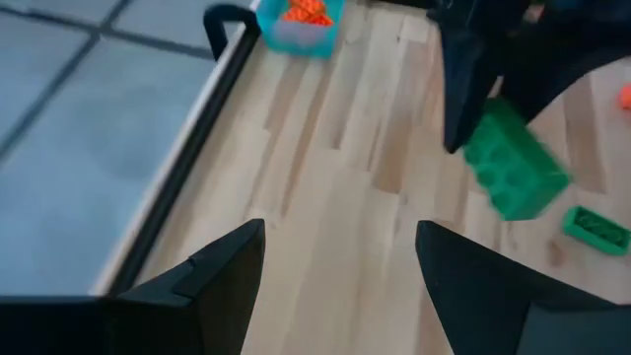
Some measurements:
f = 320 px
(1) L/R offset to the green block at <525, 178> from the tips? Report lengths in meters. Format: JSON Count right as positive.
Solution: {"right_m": 0.097}
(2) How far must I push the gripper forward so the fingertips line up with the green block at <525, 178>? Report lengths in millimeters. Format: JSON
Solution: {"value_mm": 58}
